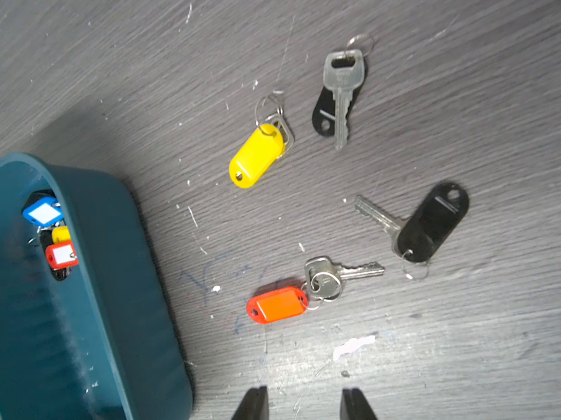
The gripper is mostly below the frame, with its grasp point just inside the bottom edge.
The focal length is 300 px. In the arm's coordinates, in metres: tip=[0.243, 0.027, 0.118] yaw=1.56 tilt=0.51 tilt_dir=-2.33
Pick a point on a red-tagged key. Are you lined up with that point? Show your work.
Red-tagged key: pixel (279, 303)
Spot straight below the gripper: (381, 291)
Error right in the picture ≈ -0.072 m
Error up in the picture ≈ -0.016 m
Picture right, in the arm's axes = (cos(yaw), sin(yaw)) = (cos(1.56), sin(1.56)) = (0.011, 1.000)
Picture up, in the arm's axes = (-sin(yaw), cos(yaw)) = (-1.000, 0.011)
Move = error right * picture right + error up * picture up = -0.072 * (0.011, 1.000) + (-0.016) * (-1.000, 0.011) = (0.015, -0.072) m
Target = tip + move = (0.243, 0.027) + (0.015, -0.072) = (0.258, -0.045) m
Length of the move = sqrt(0.015^2 + (-0.072)^2) = 0.074 m
Lined up (within 0.02 m)? 0.074 >= 0.02, so no
